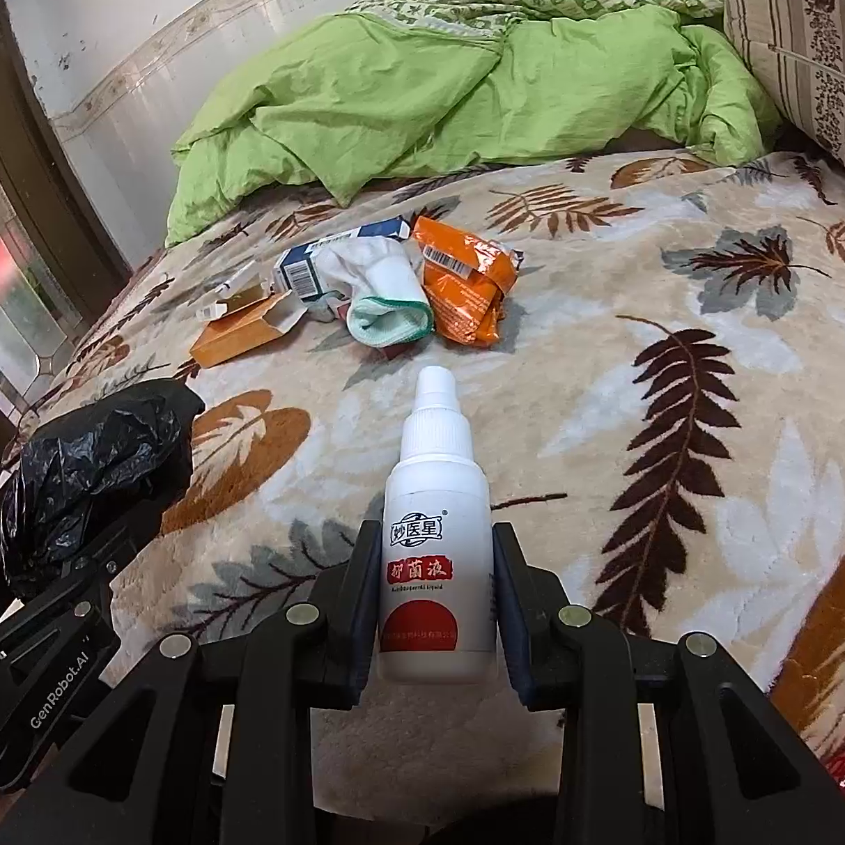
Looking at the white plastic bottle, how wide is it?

28 mm.

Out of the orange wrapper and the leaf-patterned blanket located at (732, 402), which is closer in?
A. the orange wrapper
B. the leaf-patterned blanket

B

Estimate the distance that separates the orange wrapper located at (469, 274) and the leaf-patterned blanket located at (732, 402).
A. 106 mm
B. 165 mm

B

